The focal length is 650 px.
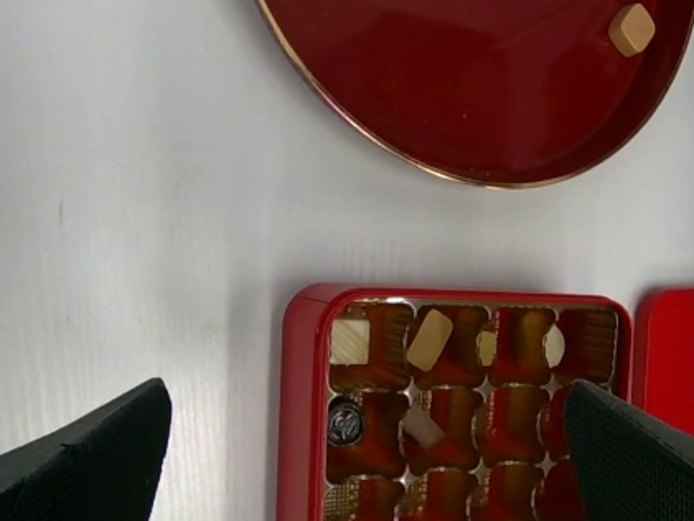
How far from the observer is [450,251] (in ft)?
1.206

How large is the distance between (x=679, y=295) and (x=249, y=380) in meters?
0.301

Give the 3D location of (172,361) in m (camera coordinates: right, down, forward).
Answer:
(-0.083, 0.049, 0.311)

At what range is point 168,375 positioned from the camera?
0.310 meters

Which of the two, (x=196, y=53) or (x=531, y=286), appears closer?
(x=196, y=53)

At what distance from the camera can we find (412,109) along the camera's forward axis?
1.161 ft

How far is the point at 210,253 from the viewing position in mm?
318

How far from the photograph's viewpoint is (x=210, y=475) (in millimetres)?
317

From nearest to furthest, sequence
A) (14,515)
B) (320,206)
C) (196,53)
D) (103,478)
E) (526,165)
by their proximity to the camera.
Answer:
(14,515) → (103,478) → (196,53) → (320,206) → (526,165)

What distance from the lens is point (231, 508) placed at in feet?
1.053

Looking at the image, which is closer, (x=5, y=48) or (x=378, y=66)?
(x=5, y=48)

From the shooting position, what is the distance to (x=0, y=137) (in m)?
0.286

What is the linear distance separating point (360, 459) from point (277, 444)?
44 mm

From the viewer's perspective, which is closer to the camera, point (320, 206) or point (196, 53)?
point (196, 53)

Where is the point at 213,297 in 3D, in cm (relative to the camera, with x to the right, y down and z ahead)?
(-6.5, 1.9, 31.9)

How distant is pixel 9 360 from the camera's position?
285 mm

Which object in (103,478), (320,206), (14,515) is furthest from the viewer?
(320,206)

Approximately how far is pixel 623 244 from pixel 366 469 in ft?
0.739

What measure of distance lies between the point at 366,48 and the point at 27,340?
0.216 m

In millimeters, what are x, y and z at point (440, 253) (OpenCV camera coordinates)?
(53, -4, 365)

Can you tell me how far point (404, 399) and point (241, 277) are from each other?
4.16 inches

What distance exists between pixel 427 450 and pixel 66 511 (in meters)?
0.268

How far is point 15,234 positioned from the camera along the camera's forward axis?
0.943 ft
